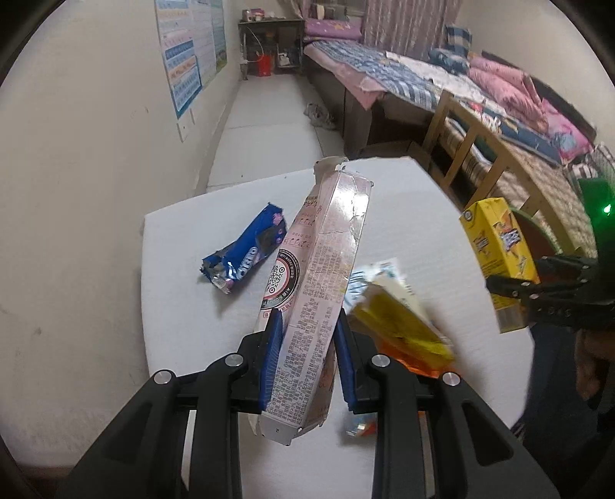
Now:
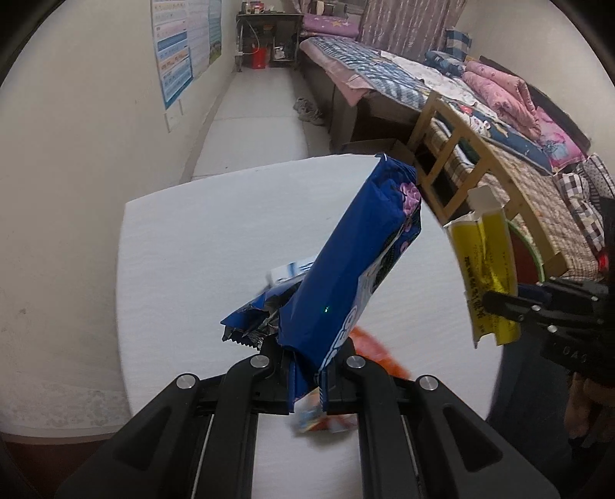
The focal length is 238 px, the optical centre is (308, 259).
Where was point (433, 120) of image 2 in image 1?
[447, 119]
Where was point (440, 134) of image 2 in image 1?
[455, 134]
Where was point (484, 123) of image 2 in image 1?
[495, 120]
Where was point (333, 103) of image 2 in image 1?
[345, 107]
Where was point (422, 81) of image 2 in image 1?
[430, 80]
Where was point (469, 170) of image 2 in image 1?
[487, 169]
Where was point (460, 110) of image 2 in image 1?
[471, 108]
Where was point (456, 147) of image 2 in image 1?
[473, 146]
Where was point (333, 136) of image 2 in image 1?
[347, 140]
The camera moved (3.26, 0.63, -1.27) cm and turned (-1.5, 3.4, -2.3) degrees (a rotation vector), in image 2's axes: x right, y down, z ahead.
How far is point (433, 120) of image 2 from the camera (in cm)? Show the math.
Match in image 1: (447, 119)
Lens distortion: too large to triangulate
Estimated depth ≈ 73.5 cm
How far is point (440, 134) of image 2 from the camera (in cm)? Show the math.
Match in image 1: (455, 134)
Lens distortion: too large to triangulate
Estimated depth ≈ 69.8 cm
